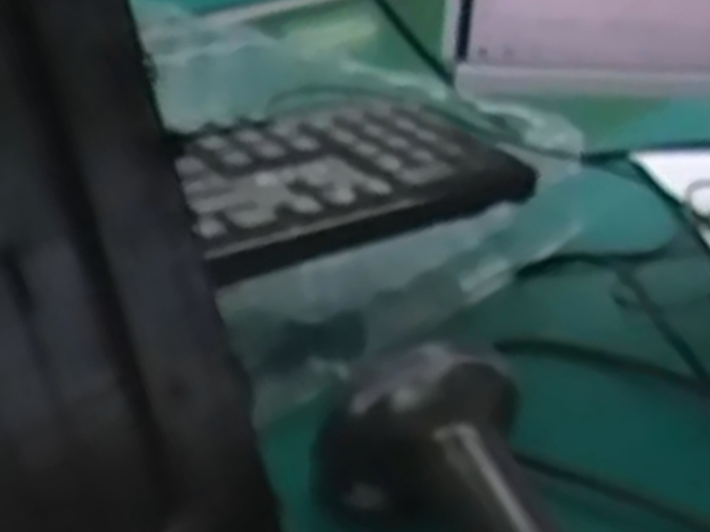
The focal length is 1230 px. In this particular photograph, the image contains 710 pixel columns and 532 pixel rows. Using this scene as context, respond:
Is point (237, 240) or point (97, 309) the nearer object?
point (97, 309)

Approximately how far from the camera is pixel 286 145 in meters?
0.56

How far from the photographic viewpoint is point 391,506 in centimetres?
43.2

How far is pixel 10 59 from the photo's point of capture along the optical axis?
0.34 m

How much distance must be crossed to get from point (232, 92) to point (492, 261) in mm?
253

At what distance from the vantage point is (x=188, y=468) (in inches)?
15.06

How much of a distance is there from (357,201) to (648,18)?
0.980 ft

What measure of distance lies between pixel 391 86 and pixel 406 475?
37.1cm

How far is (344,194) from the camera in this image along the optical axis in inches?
20.55

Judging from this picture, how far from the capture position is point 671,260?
0.66 meters

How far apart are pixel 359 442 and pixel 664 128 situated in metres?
0.44

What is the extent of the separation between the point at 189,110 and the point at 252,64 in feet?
0.18

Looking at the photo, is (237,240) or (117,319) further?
(237,240)

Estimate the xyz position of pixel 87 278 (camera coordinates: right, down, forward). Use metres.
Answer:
(-0.076, 0.004, 0.361)

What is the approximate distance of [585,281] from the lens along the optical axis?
2.106 feet

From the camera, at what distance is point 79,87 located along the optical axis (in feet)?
1.18

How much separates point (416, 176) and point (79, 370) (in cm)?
22.2

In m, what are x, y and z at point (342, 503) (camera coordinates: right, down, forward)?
(-0.004, 0.087, 0.449)

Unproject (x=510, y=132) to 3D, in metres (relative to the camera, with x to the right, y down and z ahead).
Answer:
(0.089, -0.076, 0.699)

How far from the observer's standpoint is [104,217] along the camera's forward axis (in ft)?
1.19
